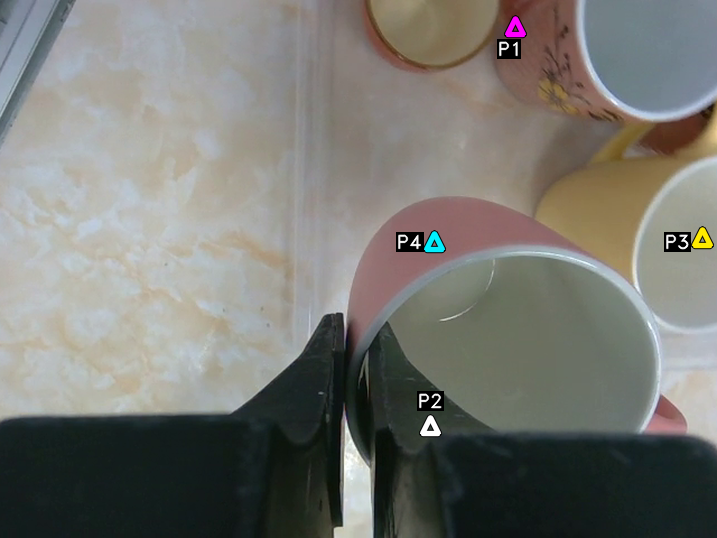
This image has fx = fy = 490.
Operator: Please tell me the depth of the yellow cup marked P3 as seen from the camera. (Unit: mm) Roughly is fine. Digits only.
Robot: 243
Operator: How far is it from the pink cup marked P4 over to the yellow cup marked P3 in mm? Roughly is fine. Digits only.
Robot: 195
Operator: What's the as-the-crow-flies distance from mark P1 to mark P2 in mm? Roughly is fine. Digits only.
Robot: 233
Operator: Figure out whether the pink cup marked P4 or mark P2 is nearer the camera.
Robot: mark P2
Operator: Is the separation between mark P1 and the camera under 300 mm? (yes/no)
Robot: yes
